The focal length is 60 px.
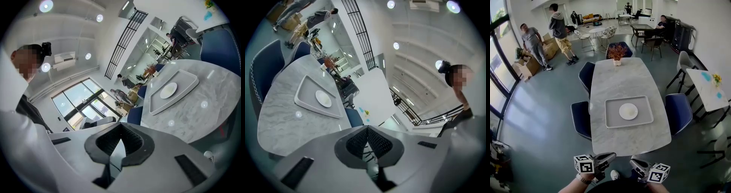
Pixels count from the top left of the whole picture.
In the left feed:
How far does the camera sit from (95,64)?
15.432ft

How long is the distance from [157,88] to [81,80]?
492.3 centimetres

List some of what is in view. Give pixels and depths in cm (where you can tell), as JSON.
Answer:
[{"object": "plate", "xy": [168, 90], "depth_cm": 34.9}, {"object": "tray", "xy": [188, 85]}]

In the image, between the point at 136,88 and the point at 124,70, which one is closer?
the point at 136,88

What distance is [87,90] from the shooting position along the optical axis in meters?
3.797

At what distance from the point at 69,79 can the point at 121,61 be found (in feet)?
13.160

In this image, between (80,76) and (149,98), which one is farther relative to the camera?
(80,76)

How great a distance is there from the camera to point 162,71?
0.743m

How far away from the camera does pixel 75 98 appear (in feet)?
10.200

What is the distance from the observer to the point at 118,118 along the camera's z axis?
3.693 meters

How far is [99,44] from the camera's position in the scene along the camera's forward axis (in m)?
3.487

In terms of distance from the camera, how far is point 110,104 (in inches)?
155.61

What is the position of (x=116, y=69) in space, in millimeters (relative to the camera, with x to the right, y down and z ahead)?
(-327, -2066, 4401)

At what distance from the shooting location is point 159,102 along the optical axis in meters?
0.375

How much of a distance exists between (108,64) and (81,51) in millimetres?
2309

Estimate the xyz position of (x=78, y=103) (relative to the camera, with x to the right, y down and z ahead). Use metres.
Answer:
(-2.637, 0.529, 3.051)

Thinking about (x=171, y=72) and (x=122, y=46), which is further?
(x=122, y=46)

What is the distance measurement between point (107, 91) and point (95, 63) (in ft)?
9.631
